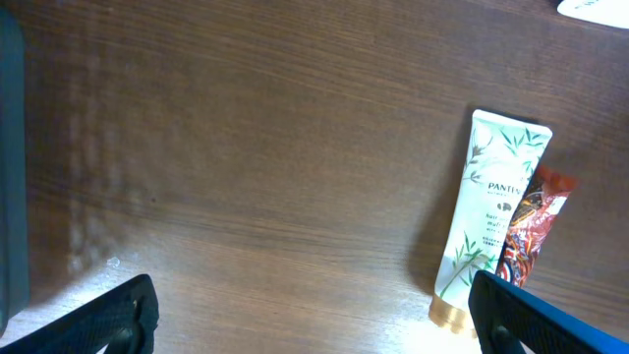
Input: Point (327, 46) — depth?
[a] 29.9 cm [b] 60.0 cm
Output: a
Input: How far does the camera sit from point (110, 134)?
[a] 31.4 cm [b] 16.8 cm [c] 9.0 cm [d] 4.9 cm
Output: a
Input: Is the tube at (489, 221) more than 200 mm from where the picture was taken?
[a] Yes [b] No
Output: a
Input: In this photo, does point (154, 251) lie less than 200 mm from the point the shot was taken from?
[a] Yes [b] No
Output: b
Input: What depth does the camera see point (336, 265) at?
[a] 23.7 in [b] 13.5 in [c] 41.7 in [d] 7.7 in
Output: b
